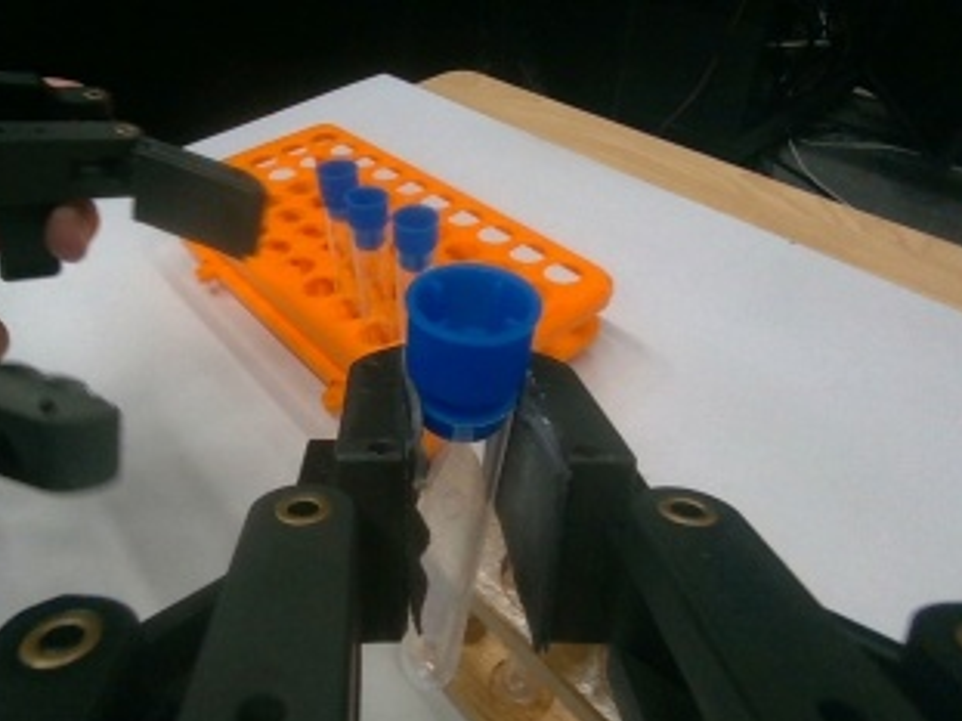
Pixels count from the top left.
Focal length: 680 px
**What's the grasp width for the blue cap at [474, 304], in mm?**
13 mm.

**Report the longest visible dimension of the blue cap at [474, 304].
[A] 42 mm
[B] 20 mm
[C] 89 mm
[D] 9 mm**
B

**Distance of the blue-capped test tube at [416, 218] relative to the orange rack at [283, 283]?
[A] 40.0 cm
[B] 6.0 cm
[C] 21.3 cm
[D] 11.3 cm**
D

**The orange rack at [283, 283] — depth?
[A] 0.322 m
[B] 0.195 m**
A

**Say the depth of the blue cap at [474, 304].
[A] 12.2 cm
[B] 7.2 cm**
B

